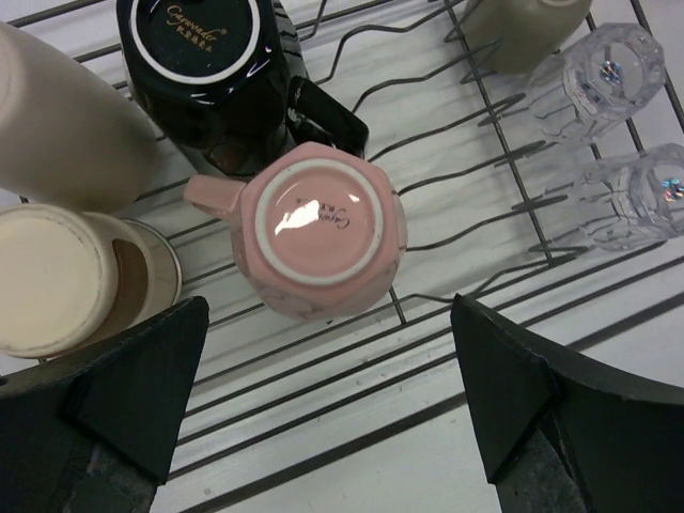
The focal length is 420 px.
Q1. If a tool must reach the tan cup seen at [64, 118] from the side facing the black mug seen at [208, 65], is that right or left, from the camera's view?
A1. Right.

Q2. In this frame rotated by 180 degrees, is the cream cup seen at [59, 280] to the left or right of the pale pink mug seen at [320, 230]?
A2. Right.

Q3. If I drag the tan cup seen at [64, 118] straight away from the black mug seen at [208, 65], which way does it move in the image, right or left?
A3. Left.

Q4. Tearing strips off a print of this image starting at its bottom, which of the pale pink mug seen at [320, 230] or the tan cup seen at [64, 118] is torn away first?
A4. The pale pink mug.

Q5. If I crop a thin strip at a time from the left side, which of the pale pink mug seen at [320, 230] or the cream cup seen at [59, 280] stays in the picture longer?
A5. The pale pink mug.

